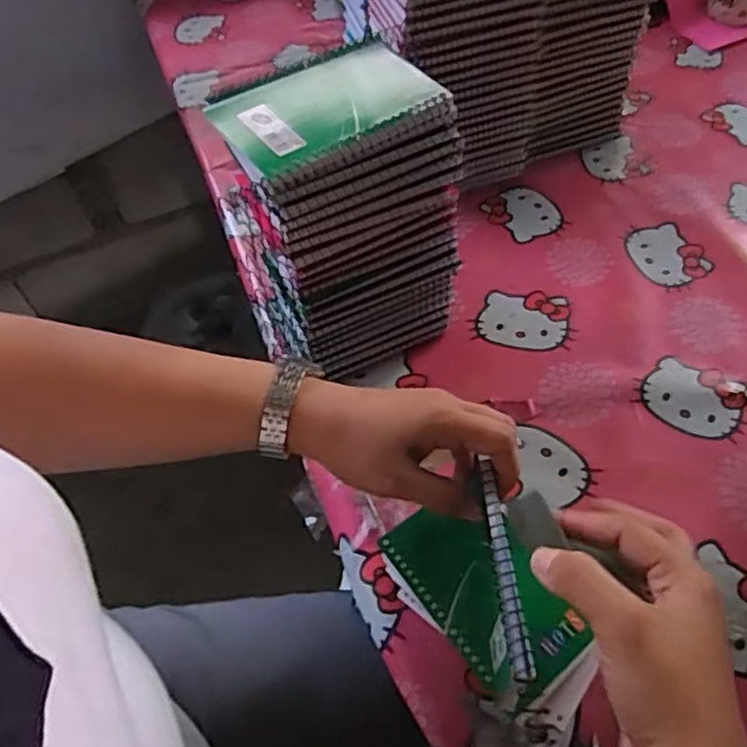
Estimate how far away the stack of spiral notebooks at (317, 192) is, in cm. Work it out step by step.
Opposite edges: (339, 51), (339, 381)
Real size ≈ 24.6 cm
Apparent size = 381 - 51 = 330 px
Focal length ≈ 660 px
Depth = focal length * real size / apparent size = 660 * 24.6 / 330 = 49.2 cm
